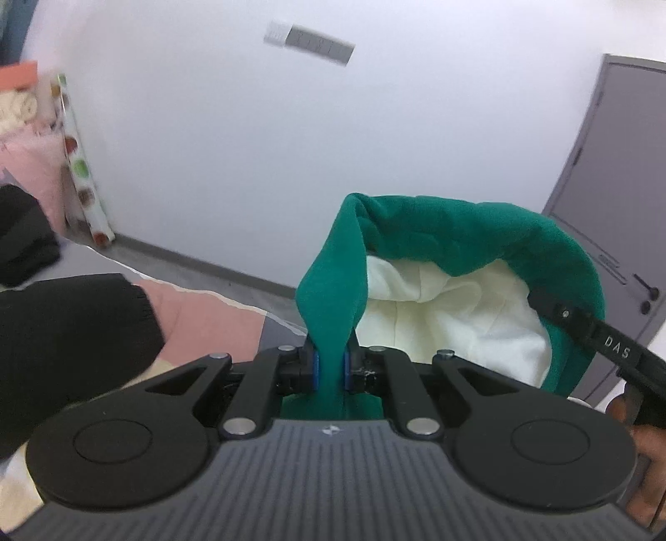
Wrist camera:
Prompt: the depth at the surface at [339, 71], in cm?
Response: 105.6

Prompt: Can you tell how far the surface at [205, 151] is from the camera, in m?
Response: 1.176

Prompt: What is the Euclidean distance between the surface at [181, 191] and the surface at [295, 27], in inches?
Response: 33.8

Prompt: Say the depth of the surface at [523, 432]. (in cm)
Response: 5.1

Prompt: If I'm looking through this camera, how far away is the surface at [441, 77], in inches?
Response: 42.3

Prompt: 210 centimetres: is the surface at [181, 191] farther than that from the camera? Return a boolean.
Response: False

